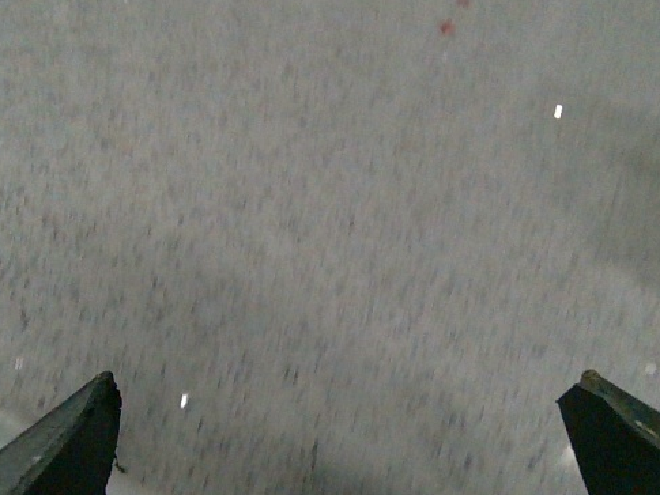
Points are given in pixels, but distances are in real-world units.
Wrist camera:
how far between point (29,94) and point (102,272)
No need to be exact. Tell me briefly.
About 0.13 m.
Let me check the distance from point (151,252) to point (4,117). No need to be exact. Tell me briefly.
0.11 m
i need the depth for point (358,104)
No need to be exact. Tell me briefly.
It's about 0.33 m away.
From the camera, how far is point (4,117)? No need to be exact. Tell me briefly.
Maybe 0.26 m.
